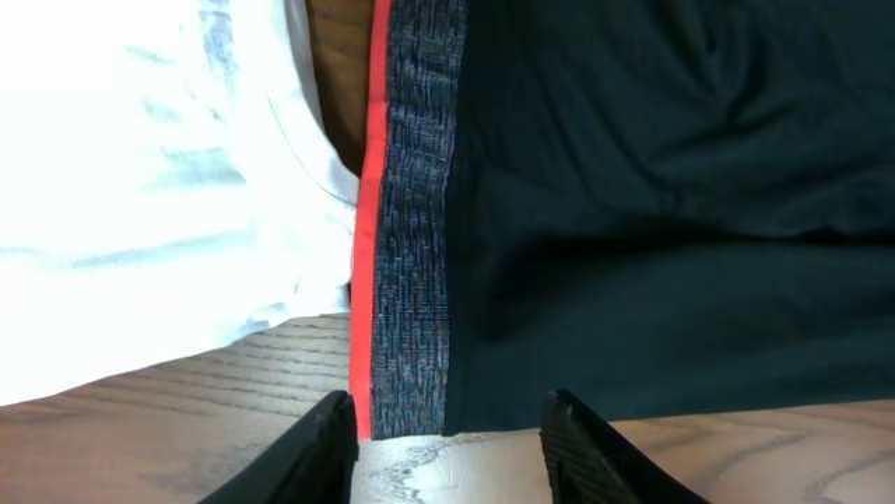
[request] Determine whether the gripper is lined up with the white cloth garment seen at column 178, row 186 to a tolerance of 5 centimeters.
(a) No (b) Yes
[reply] a
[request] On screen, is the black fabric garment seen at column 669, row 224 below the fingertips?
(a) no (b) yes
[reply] a
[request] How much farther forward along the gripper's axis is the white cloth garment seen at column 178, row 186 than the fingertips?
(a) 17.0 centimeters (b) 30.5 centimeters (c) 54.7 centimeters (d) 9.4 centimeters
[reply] d
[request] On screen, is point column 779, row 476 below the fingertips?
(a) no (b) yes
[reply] b
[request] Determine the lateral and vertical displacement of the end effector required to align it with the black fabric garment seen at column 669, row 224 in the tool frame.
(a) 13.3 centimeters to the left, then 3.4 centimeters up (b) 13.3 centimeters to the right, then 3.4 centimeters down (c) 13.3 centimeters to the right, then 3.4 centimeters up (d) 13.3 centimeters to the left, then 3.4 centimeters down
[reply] b
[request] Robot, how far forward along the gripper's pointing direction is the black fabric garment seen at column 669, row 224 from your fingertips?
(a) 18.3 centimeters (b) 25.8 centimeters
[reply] a
